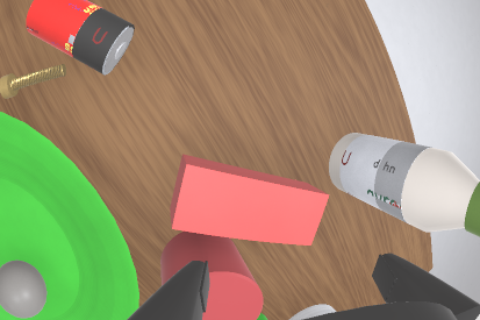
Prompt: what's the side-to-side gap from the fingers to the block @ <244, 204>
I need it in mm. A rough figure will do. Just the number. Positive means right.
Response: -22

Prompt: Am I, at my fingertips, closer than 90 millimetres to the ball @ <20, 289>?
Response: No.

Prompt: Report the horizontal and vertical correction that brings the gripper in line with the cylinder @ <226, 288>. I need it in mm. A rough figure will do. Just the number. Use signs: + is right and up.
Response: -33, -31

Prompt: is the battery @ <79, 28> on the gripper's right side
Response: No.

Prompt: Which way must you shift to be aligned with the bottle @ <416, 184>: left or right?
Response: right

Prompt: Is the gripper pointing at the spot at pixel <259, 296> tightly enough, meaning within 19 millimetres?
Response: No.

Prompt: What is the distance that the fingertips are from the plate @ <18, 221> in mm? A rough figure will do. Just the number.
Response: 188

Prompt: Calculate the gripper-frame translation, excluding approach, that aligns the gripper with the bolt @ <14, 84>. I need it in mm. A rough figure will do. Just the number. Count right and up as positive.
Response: -165, 85

